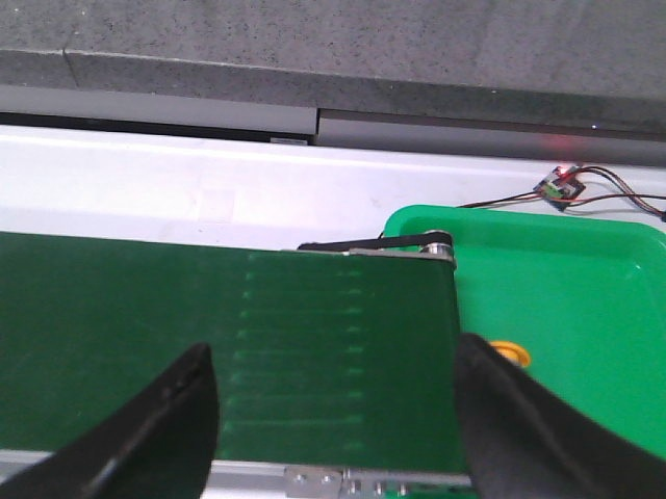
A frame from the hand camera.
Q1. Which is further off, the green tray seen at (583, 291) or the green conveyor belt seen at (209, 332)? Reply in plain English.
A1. I'd go with the green tray.

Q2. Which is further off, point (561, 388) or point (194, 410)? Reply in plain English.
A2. I'd go with point (561, 388).

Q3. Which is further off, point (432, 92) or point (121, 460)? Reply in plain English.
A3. I'd go with point (432, 92).

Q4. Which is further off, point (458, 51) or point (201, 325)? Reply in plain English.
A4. I'd go with point (458, 51).

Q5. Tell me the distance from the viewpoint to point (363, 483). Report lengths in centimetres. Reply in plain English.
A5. Point (363, 483) sits about 29.2 cm away.

